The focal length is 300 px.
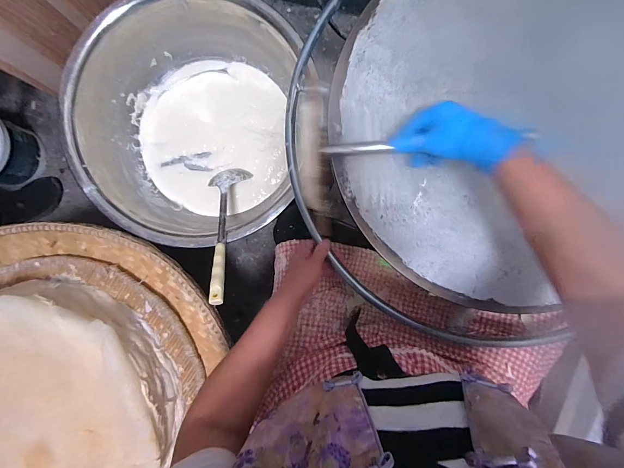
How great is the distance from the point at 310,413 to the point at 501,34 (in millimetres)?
589

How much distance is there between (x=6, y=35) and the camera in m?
0.572

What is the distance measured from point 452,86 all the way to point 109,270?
0.737m

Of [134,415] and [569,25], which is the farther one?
[134,415]

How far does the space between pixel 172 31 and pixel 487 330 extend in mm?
954

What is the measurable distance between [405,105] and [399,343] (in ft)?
1.336

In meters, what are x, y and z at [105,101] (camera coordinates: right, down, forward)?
(-0.483, -0.310, 0.705)

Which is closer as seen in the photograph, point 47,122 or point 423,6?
point 423,6

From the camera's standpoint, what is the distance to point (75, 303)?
0.604 m

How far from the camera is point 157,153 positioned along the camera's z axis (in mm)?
794

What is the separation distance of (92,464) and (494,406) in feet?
2.385

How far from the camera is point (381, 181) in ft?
1.538

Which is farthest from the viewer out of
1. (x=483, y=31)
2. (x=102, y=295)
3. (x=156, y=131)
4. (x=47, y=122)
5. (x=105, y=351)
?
(x=47, y=122)

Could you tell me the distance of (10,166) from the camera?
0.914 meters

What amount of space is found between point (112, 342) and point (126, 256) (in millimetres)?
193

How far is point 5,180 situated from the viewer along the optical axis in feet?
2.995

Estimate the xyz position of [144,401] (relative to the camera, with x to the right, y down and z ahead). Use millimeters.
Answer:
(-305, 306, 549)

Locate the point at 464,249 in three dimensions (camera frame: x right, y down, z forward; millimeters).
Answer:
(237, 24, 469)

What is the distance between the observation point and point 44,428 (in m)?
0.569

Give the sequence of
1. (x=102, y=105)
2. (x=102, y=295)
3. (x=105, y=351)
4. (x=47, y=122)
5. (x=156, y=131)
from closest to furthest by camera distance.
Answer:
(x=105, y=351), (x=102, y=295), (x=102, y=105), (x=156, y=131), (x=47, y=122)

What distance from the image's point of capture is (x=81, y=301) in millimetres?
611

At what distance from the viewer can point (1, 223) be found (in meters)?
0.934

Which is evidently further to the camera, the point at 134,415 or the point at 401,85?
the point at 134,415
